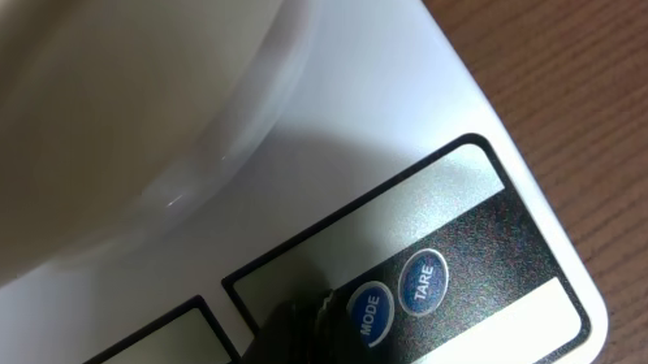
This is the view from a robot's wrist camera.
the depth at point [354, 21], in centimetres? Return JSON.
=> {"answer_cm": 9.7}
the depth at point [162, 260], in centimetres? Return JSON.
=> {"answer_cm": 9.4}
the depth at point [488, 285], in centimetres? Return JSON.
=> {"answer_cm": 9.6}
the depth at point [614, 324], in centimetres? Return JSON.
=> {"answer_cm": 11.3}
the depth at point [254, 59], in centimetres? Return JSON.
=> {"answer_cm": 9.5}
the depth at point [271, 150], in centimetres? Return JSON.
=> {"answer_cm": 9.6}
